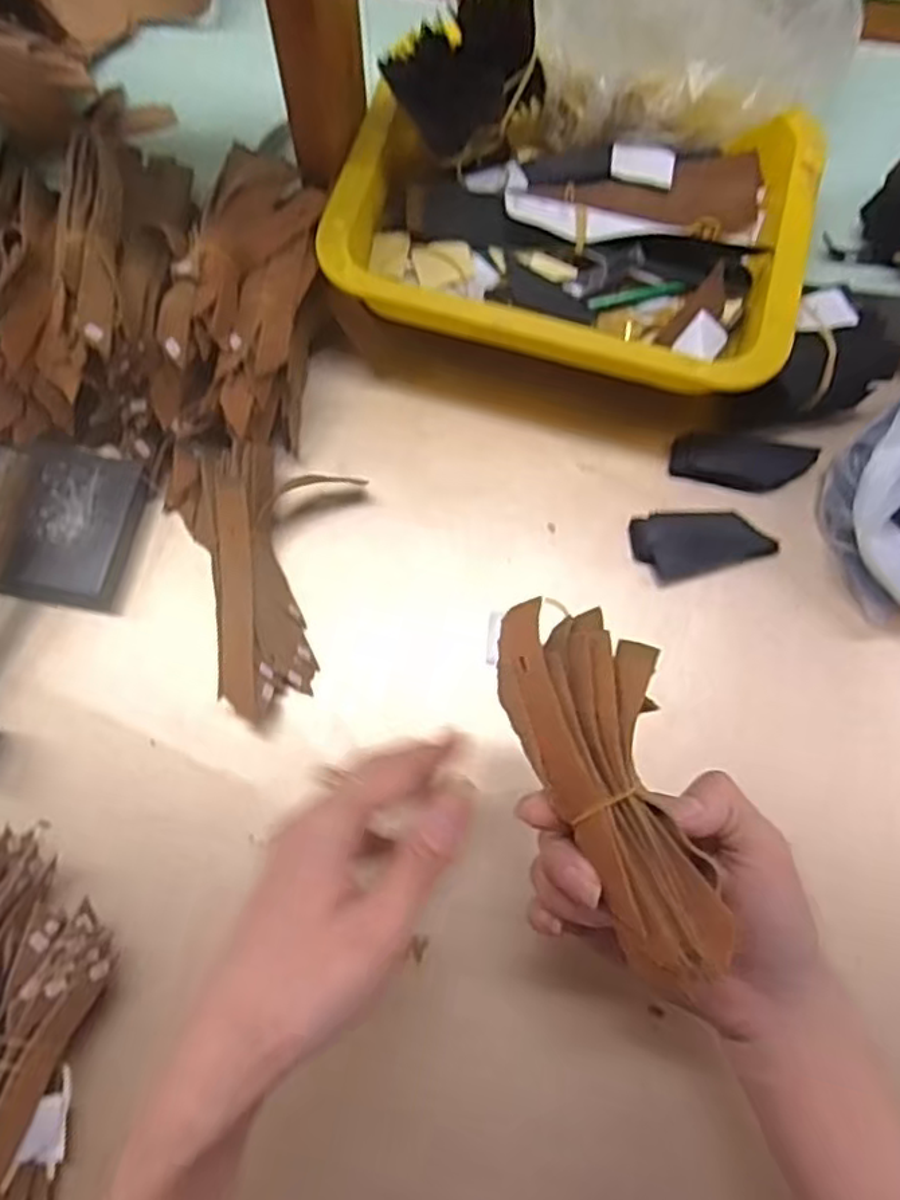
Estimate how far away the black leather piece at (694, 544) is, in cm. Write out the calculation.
Edges: (634, 560), (755, 527)
Real size ~ 7.1 cm
Size in pixels = sqrt((755 - 634)**2 + (560 - 527)**2) = 125 px
Focal length ~ 810 px
Depth = focal length * real size / size in pixels = 810 * 7.1 / 125 = 46.0 cm
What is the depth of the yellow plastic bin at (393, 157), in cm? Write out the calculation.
Edges: (316, 229), (810, 257)
Real size ~ 28.4 cm
Size in pixels = sqrt((810 - 316)**2 + (257 - 229)**2) = 495 px
Depth = focal length * real size / size in pixels = 810 * 28.4 / 495 = 46.5 cm
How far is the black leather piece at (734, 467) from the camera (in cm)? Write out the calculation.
Edges: (670, 447), (803, 474)
Real size ~ 7.8 cm
Size in pixels = sqrt((803 - 670)**2 + (474 - 447)**2) = 136 px
Depth = focal length * real size / size in pixels = 810 * 7.8 / 136 = 46.5 cm
